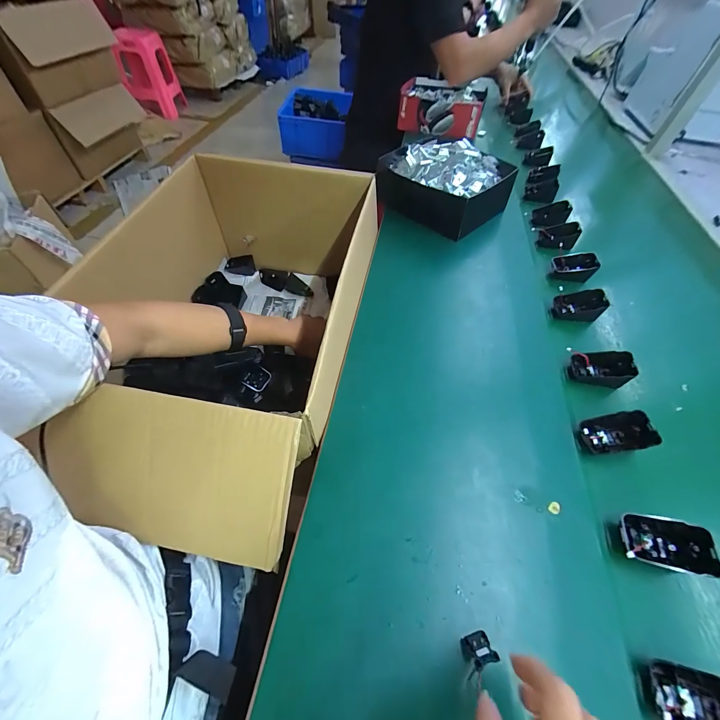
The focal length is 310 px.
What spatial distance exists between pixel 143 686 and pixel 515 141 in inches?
52.78

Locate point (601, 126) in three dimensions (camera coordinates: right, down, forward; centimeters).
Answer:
(97.9, -94.9, 127.7)

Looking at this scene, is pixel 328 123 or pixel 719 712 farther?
pixel 328 123

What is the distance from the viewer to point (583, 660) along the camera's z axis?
271mm

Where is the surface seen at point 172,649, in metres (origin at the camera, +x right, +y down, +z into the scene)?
(-0.179, 0.276, 0.300)

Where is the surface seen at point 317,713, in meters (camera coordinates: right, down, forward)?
(-0.036, 0.302, 0.268)

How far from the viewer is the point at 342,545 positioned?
0.331m

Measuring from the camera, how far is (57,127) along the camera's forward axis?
5.693ft

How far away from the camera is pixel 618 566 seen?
1.061 ft

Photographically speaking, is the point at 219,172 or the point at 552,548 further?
the point at 219,172

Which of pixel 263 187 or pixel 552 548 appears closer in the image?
pixel 552 548

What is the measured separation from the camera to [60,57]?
1.565 m

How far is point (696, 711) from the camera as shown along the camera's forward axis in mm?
249

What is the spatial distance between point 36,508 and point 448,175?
2.446 feet

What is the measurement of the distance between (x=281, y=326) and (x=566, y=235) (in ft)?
1.899

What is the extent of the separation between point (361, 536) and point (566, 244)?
65.1 cm

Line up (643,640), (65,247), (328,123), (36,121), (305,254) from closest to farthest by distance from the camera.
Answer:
(643,640) → (305,254) → (65,247) → (328,123) → (36,121)

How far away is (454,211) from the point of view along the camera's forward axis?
588 mm

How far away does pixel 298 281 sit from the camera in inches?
29.13

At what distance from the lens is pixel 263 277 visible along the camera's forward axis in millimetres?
770

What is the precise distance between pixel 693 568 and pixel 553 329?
327mm

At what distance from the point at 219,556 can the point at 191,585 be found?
0.194 feet

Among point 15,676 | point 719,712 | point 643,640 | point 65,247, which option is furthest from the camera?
point 65,247
